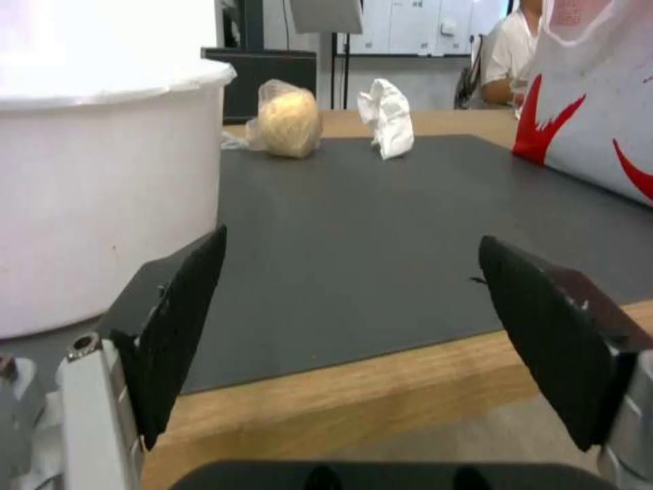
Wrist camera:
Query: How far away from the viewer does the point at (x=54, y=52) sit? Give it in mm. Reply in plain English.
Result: In this image, the depth of the point at (x=54, y=52) is roughly 617 mm.
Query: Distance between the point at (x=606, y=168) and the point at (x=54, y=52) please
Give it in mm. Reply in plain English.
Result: A string stretched from the point at (x=606, y=168) to the point at (x=54, y=52) would measure 890 mm.
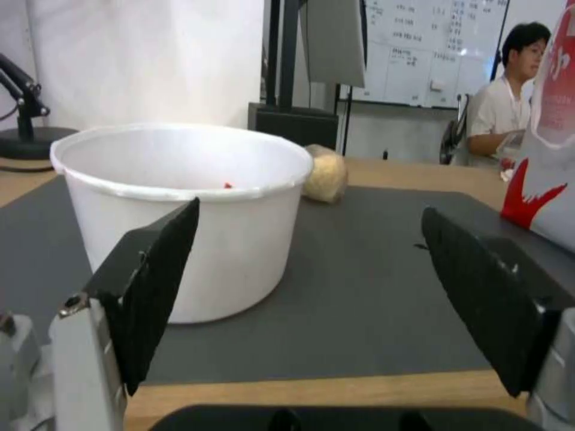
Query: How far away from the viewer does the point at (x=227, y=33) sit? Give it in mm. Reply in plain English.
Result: In this image, the depth of the point at (x=227, y=33) is roughly 732 mm.
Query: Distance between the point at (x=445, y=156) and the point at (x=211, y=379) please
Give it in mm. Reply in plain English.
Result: A string stretched from the point at (x=445, y=156) to the point at (x=211, y=379) would measure 2403 mm.
